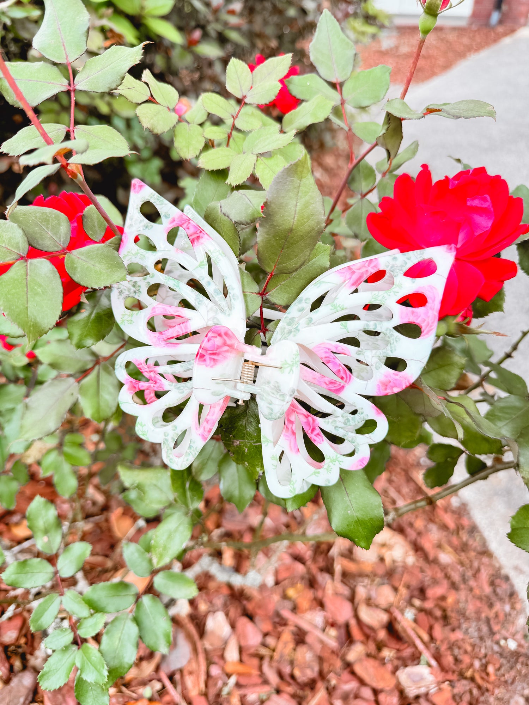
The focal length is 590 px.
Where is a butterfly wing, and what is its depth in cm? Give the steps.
Position in the image: (175, 325)
Edges: (171, 204), (182, 466)
Span in the image = √((182 − 171)² + (466 − 204)²) = 262 px
Real span ≈ 10.3 cm
Depth = focal length × real span ÷ span in the image = 590 × 10.3 ÷ 262 = 23.2 cm
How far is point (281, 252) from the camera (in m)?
0.224
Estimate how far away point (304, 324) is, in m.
0.217
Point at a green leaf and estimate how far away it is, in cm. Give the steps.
Position in the image: (290, 219)
Edges: (273, 270), (307, 157)
Span in the image = √((307 − 273)² + (270 − 157)²) = 118 px
Real span ≈ 4.3 cm
Depth = focal length × real span ÷ span in the image = 590 × 4.3 ÷ 118 = 21.5 cm
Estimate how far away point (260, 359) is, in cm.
20.7
